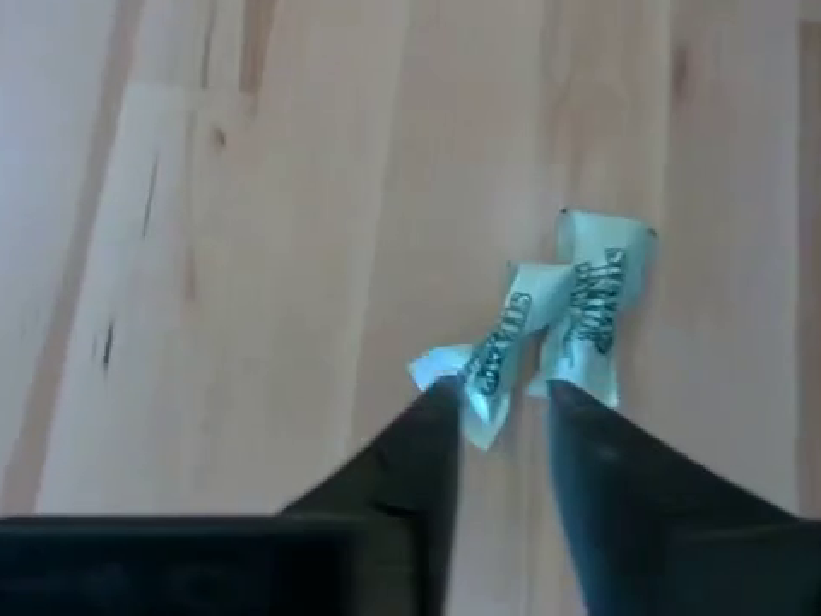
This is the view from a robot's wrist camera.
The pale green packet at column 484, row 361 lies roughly 52 millimeters from the fingertips.
